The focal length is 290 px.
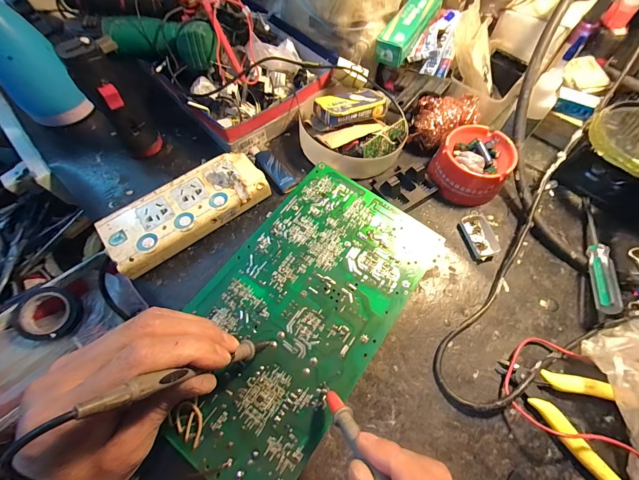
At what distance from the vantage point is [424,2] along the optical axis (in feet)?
1.267

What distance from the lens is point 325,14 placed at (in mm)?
362

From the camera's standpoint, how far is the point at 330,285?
10.68 inches

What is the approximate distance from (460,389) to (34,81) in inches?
24.24

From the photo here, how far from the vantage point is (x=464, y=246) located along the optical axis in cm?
32.6

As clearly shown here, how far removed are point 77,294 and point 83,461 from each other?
318 millimetres

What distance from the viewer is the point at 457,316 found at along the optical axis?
11.55 inches

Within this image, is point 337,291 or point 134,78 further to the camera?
point 134,78

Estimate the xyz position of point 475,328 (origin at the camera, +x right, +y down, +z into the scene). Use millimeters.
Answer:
(153, 87, 287)

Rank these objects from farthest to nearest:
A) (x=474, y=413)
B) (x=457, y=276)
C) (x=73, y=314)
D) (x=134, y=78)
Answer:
1. (x=73, y=314)
2. (x=134, y=78)
3. (x=457, y=276)
4. (x=474, y=413)

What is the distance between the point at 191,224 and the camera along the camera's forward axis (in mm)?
305

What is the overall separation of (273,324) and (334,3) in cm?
37.3

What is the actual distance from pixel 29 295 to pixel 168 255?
234 millimetres

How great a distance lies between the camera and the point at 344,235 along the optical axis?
29.2 cm

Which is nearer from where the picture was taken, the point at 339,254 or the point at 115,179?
the point at 339,254

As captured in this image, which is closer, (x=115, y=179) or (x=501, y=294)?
(x=501, y=294)

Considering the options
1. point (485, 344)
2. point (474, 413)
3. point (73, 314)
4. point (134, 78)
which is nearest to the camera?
point (474, 413)

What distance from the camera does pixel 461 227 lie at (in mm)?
334

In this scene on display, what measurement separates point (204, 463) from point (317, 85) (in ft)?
1.354

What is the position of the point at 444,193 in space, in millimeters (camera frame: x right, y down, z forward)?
(150, -55, 350)

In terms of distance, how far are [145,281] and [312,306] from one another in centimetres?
18.2

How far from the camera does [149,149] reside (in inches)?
14.85

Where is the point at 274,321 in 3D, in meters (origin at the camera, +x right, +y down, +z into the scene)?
(-0.040, 0.072, 0.258)
